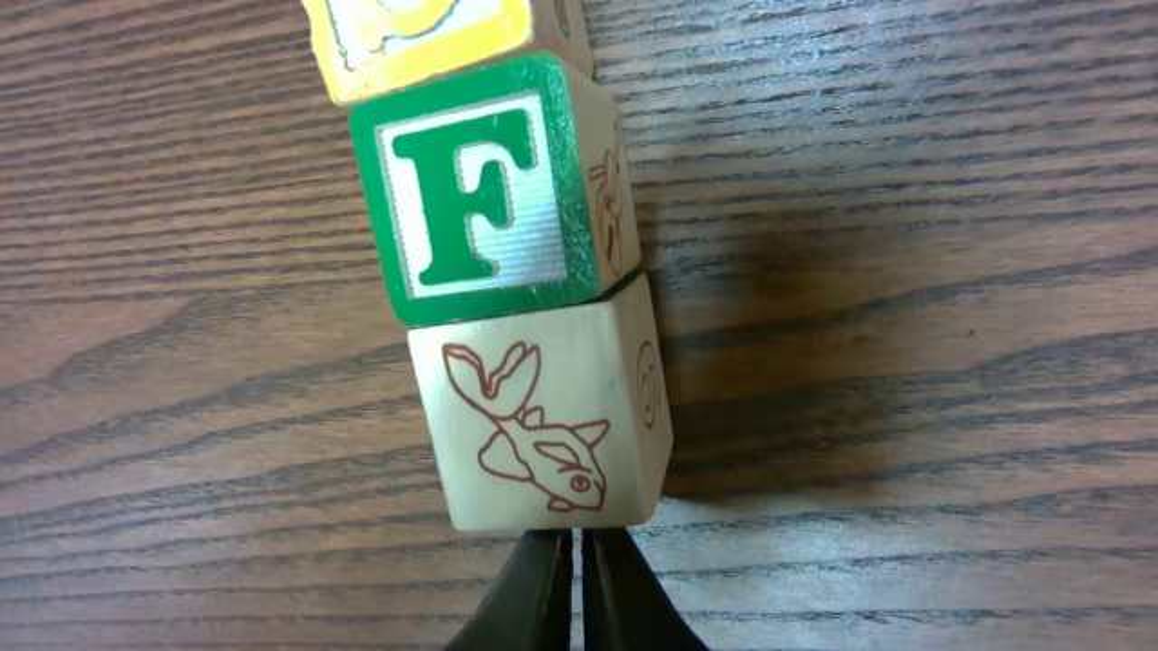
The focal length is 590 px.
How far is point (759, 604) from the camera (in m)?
0.107
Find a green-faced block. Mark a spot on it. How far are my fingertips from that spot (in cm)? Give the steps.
Where the fingertips would meet: at (572, 538), depth ≈ 9.5 cm
Green-faced block: at (493, 161), depth ≈ 7.1 cm
Ahead = object depth - fingertip depth = 7.1 - 9.5 = -2.4 cm
Right of the fingertips ≈ -1.0 cm
Down from the fingertips ≈ -5.5 cm
Distance = √(ahead² + right² + down²) = √((-2.4)² + (-1.0)² + (-5.5)²) = 6.1 cm
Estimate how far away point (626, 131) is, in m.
0.096
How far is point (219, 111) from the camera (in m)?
0.116
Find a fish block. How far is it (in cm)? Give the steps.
Location: (540, 380)
Edge pixels: (528, 314), (578, 527)
Apparent span = √((578 - 528)² + (527 - 314)²) = 219 px
Physical span ≈ 3.0 cm
Distance from the camera = focal length · physical span / apparent span = 590 · 3.0 / 219 = 8.1 cm
